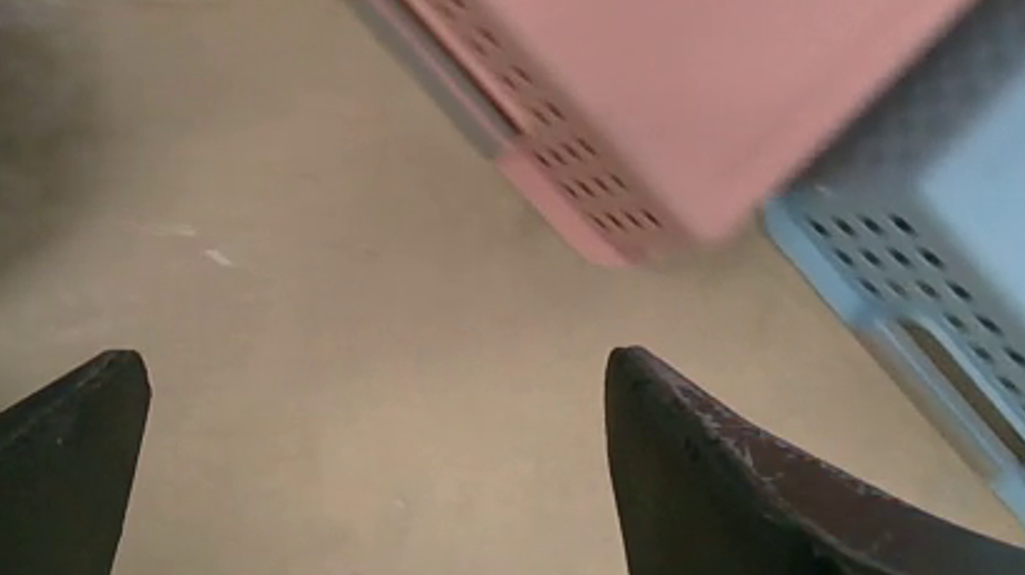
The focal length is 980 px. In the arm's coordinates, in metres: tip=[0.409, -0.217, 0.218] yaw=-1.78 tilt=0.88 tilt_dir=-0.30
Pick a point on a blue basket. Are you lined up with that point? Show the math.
Blue basket: at (1006, 228)
Spot straight below the gripper: (336, 300)
Gap right in the image ≈ 0.195 m
Gap up in the image ≈ 0.024 m
Image right, in the arm's axes = (cos(yaw), sin(yaw)) = (cos(-1.78), sin(-1.78)) = (-0.208, -0.978)
Image up, in the arm's axes = (-sin(yaw), cos(yaw)) = (0.978, -0.208)
Move = gap right × image right + gap up × image up = 0.195 × (-0.208, -0.978) + 0.024 × (0.978, -0.208) = (-0.017, -0.196) m
Target = tip + move = (0.409, -0.217) + (-0.017, -0.196) = (0.392, -0.413) m
Length of the move = √((-0.017)² + (-0.196)²) = 0.197 m
Lined up (within 0.02 m)? 0.197 ≥ 0.02, so no
